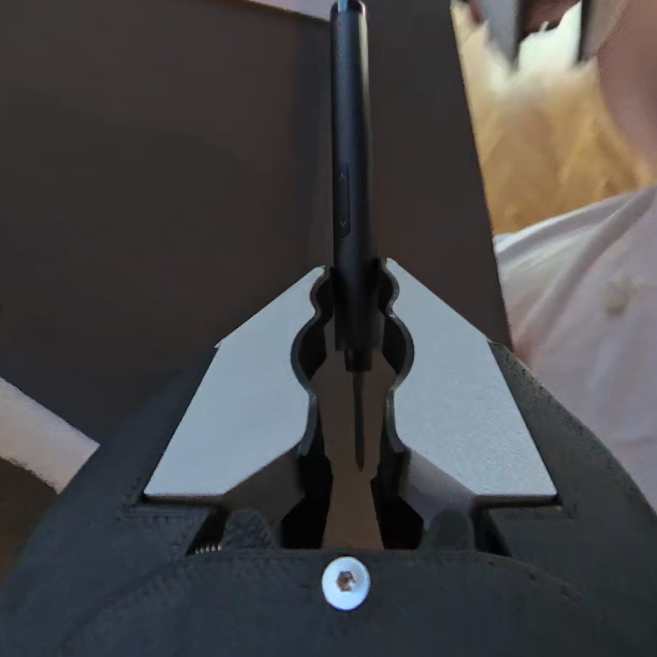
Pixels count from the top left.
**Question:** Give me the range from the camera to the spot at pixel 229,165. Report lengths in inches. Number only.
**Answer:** 6.4

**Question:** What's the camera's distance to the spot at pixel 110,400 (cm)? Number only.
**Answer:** 13.9

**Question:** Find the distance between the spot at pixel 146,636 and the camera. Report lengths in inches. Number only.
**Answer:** 2.0

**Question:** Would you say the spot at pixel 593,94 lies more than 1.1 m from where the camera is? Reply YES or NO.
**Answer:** YES

